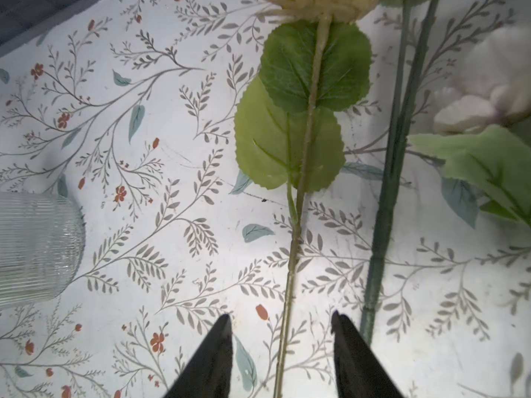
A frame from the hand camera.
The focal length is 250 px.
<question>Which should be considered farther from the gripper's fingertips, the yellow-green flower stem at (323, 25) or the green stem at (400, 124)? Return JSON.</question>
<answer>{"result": "yellow-green flower stem"}</answer>
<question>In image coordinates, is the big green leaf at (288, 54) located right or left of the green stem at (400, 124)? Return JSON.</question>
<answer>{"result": "left"}</answer>
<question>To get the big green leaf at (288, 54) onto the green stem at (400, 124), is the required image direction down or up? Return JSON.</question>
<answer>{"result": "down"}</answer>
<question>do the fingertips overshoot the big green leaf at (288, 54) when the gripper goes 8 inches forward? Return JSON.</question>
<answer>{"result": true}</answer>
